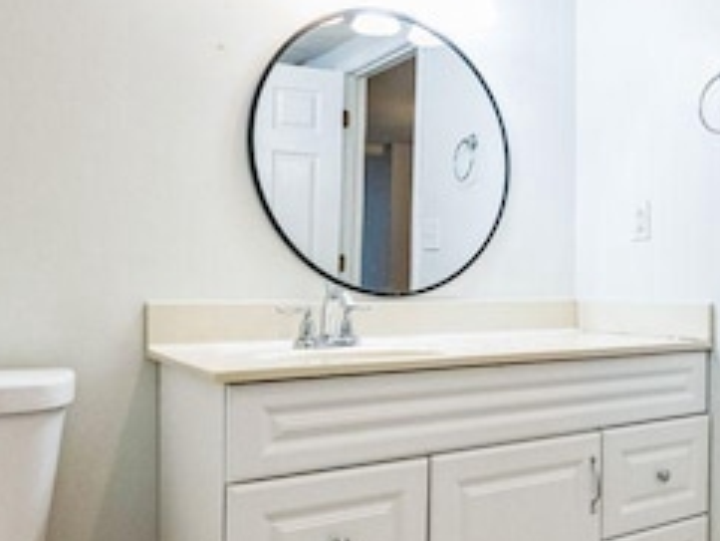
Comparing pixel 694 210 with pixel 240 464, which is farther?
pixel 694 210

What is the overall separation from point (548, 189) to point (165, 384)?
47.1 inches

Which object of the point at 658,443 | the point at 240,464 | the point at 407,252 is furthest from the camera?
the point at 407,252

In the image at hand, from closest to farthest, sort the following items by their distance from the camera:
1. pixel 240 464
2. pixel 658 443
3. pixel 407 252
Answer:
pixel 240 464 → pixel 658 443 → pixel 407 252

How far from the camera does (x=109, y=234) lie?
5.90 ft

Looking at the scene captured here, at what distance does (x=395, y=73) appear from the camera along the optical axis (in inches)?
81.8

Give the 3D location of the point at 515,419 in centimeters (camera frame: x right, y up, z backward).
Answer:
(33, -31, -154)

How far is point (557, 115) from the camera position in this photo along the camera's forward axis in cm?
228

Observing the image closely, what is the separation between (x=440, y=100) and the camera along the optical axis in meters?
2.12

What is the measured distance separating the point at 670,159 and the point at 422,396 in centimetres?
101

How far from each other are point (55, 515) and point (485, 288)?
45.0 inches

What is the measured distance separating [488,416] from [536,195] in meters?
0.94

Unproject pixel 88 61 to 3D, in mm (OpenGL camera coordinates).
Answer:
(-524, 432, -1797)

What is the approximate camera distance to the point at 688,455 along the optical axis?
1.73 m

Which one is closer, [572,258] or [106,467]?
[106,467]

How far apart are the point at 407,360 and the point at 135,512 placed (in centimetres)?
74

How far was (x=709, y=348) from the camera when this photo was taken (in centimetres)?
177

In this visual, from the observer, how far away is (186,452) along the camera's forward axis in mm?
1558

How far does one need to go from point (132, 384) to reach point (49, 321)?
0.20 metres

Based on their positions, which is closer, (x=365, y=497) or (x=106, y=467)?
(x=365, y=497)

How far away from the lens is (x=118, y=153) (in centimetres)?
181

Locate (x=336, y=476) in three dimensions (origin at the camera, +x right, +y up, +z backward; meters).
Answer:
(-0.02, -0.37, -1.39)

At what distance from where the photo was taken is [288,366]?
1.36m
